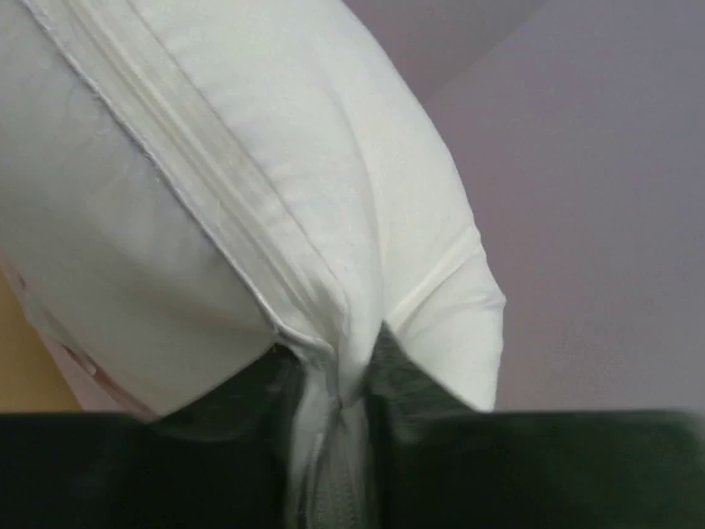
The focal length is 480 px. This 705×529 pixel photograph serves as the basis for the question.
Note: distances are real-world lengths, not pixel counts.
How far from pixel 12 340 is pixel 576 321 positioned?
28.05 inches

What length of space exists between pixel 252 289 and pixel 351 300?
22 mm

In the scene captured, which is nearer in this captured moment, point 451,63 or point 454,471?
point 454,471

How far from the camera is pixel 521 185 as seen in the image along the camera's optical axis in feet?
2.530

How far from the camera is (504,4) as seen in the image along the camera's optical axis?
694mm

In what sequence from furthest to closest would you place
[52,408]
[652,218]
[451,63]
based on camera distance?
[451,63]
[652,218]
[52,408]

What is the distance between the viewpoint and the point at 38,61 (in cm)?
11.9

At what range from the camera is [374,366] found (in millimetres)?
101

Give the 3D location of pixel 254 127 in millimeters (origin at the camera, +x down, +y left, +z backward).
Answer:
(-32, 23, -115)

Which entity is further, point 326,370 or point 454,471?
point 326,370

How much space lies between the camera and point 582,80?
2.313ft

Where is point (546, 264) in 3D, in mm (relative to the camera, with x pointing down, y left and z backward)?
(0, -306, -752)

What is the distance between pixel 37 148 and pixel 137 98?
0.106 ft

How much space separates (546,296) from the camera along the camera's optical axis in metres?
0.754

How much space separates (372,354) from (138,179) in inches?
2.67

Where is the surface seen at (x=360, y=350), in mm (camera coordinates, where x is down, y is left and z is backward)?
(18, -2, -103)

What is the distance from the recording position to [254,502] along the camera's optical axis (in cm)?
6.1

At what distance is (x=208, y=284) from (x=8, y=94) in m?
0.073

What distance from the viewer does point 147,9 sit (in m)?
0.120

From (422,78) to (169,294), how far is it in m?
0.771

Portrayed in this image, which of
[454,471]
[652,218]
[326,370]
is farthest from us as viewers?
[652,218]

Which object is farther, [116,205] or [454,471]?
[116,205]

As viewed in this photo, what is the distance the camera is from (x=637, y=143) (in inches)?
26.12
